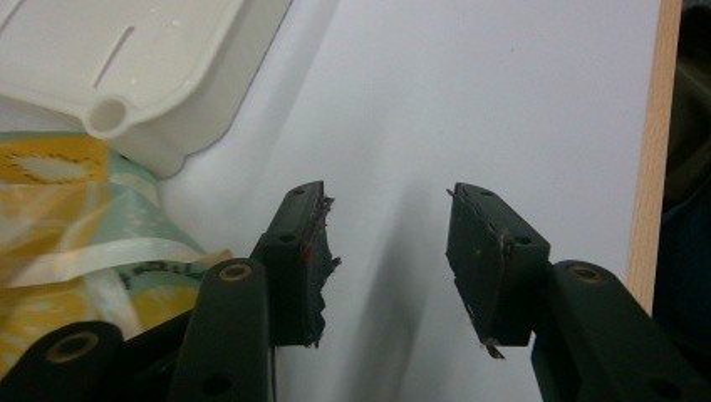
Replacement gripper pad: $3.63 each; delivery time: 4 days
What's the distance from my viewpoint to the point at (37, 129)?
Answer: Around 15.7cm.
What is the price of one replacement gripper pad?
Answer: $3.63 each
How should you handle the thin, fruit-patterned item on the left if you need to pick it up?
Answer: Pinch a loose fold gently and lift slowly so it doesn't tear or snag.
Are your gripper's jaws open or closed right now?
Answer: Your jaws are open, with nothing held between them.
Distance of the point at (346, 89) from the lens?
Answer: Around 16.1cm.
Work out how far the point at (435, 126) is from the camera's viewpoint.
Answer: Around 15.3cm.
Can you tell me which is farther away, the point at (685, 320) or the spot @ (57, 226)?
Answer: The point at (685, 320).
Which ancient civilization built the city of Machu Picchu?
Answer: Machu Picchu was built by the Inca.
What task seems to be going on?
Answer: Possibly tabletop pick-and-place
